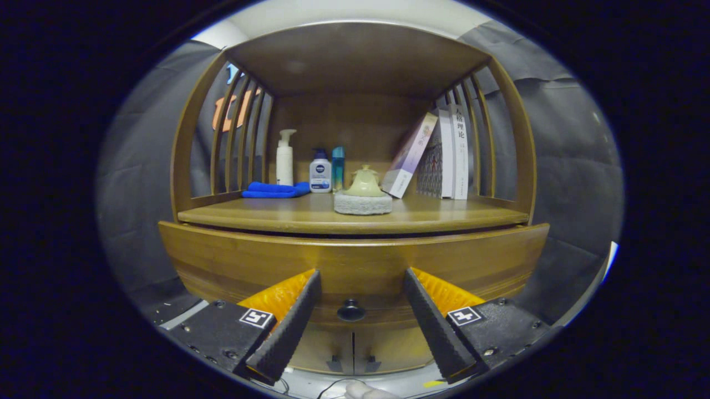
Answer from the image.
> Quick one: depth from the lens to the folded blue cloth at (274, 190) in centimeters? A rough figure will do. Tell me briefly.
I'd say 37cm.
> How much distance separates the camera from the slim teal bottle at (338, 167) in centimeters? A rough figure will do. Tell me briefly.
Close to 48cm.
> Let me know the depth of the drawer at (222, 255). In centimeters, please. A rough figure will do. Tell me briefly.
Roughly 14cm from the viewpoint.
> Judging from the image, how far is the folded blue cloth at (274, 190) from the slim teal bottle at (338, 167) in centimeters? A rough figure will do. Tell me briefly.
~19cm
